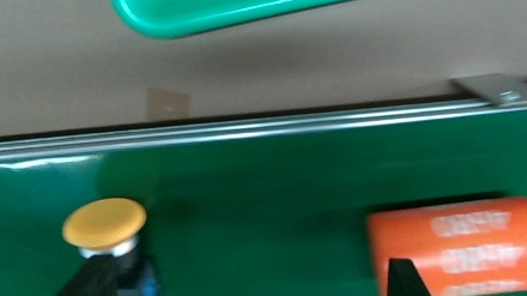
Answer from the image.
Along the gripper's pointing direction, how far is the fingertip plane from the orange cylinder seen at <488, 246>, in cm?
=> approximately 6.3 centimetres
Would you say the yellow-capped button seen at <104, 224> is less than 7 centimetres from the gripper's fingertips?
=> nope
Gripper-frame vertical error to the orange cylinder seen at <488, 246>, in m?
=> down by 0.020 metres
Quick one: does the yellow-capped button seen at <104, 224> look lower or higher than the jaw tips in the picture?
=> higher
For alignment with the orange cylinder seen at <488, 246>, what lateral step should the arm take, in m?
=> right by 0.112 metres
